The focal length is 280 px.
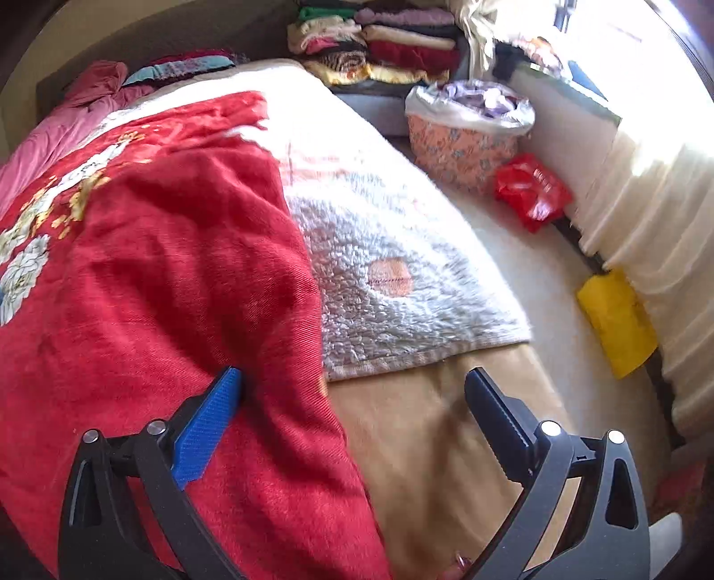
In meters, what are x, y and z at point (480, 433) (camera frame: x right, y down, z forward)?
(0.048, 0.053, 0.087)

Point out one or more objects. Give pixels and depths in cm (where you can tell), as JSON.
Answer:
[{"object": "red pants", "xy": [277, 357], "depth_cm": 8.3}, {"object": "white fluffy throw", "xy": [402, 277], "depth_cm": 11.5}, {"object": "lined basket", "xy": [469, 134], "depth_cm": 88.6}, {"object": "red bag", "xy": [531, 192], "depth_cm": 89.5}, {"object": "yellow cloth", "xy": [616, 321]}, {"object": "beige sheet", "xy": [424, 424], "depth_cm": 8.8}]

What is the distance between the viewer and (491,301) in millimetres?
117

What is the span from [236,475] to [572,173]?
4.483 feet

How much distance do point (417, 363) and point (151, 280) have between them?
0.11m

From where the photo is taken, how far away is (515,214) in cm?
100.5

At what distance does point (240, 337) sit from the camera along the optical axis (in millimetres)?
93

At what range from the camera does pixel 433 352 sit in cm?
10.2

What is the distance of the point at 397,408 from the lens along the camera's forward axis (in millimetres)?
91

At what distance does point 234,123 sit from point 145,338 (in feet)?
0.78

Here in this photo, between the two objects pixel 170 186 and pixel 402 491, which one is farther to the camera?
pixel 170 186

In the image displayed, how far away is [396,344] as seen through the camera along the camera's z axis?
0.327ft

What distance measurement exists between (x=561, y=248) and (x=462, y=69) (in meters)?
1.04

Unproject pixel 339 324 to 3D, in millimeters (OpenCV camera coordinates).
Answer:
(-5, 11, 98)

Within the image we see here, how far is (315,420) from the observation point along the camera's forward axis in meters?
0.07

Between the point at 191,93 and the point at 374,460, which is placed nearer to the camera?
the point at 374,460

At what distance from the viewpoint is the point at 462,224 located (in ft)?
0.49

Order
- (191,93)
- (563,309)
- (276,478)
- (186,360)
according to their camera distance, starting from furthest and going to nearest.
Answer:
(563,309) > (191,93) > (186,360) > (276,478)
